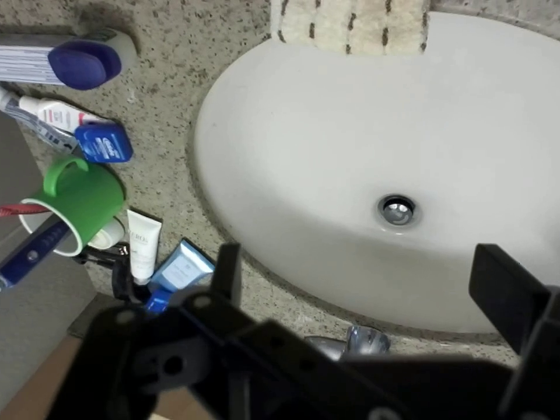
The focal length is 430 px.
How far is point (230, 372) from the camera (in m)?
0.096
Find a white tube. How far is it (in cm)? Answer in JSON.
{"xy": [145, 226], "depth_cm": 53.4}
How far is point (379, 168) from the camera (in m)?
0.419
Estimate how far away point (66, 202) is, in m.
0.448
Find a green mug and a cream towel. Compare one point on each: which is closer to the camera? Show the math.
Green mug: pixel (80, 194), depth ≈ 46.6 cm
Cream towel: pixel (350, 27), depth ≈ 27.5 cm
Comparison: 27.5 < 46.6
Closer: cream towel
